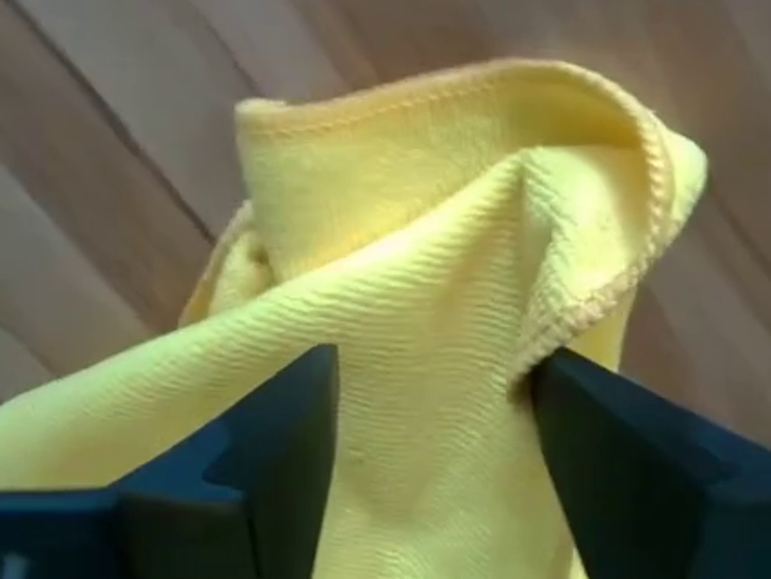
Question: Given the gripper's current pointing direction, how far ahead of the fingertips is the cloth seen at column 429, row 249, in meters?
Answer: Approximately 0.013 meters

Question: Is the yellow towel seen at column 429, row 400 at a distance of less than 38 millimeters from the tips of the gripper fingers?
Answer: Yes

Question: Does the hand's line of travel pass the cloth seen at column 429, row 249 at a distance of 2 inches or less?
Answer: Yes

